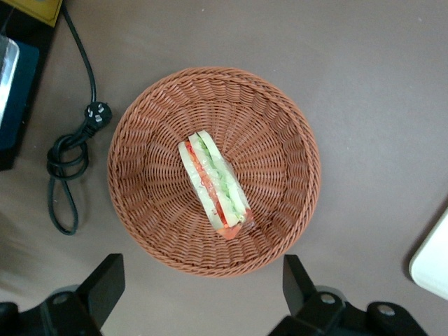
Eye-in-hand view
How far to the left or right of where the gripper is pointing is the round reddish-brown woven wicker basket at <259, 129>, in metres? 0.062 m right
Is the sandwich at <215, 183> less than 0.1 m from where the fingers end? nope
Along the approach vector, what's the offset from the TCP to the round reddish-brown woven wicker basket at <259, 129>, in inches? 9.6 in
